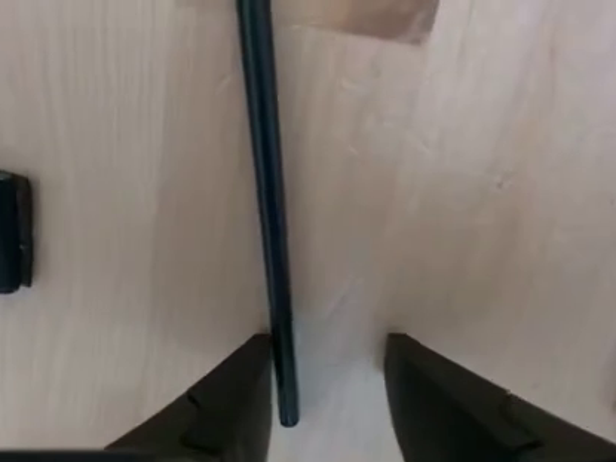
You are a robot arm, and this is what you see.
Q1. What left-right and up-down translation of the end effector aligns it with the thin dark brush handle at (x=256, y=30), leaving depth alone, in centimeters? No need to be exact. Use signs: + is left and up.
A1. (+1, +6)

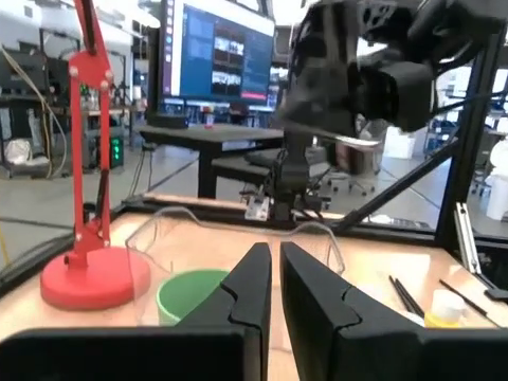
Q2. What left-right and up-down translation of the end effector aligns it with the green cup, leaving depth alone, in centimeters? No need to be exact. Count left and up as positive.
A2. (+6, -13)

